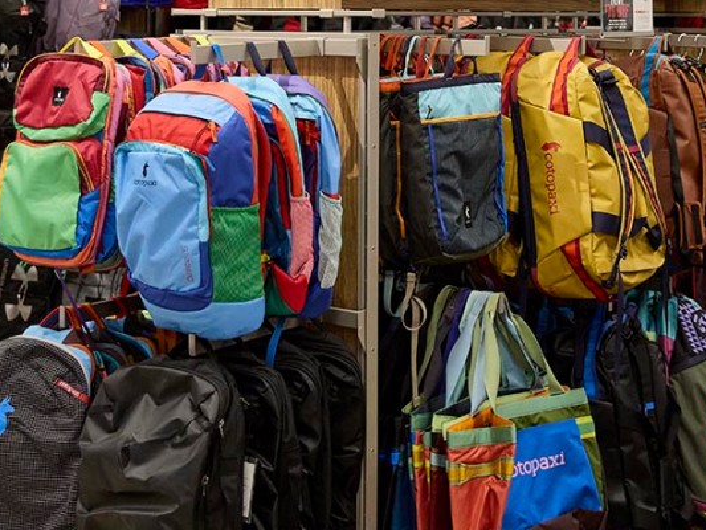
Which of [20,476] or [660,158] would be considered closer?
[20,476]

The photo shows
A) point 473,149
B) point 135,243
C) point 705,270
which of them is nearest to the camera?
point 135,243

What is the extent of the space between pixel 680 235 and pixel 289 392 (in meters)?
1.33

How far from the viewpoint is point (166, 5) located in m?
5.74

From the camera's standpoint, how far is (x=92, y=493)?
2.53 m

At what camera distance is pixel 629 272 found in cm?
331

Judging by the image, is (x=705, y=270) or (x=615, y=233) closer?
(x=615, y=233)

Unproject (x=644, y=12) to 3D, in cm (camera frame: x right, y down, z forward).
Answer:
(81, -70, 365)

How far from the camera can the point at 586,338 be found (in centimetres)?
344

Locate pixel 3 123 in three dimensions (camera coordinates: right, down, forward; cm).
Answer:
(-129, -52, 490)

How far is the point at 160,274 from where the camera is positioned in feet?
8.03

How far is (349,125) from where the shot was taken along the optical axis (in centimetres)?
301

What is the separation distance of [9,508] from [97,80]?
2.83 feet

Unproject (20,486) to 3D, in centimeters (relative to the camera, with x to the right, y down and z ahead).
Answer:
(-66, 44, 263)

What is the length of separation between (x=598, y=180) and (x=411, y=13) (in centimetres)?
71

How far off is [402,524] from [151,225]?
117 cm

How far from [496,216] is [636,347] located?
0.59 m

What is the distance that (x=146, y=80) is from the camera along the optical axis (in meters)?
2.73

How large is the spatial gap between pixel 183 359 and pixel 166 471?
286 millimetres

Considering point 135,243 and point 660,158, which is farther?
point 660,158

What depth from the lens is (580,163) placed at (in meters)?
3.18

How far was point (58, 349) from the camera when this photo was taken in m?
2.64

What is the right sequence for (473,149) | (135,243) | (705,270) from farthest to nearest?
1. (705,270)
2. (473,149)
3. (135,243)
